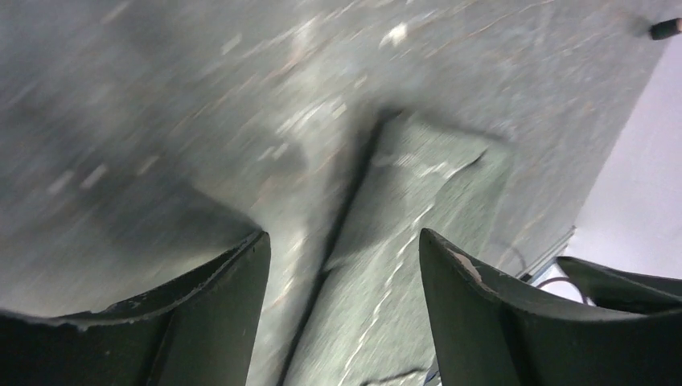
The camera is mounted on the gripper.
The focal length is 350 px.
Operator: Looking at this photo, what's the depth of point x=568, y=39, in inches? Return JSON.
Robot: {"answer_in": 10.4}
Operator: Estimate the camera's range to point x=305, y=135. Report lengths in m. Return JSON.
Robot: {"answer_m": 0.140}
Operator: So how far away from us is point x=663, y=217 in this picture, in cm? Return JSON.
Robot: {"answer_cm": 58.0}
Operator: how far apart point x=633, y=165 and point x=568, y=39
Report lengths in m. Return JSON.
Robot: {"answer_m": 0.464}
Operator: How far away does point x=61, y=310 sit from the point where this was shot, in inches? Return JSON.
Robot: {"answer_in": 4.3}
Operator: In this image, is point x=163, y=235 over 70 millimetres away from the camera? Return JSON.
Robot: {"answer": true}
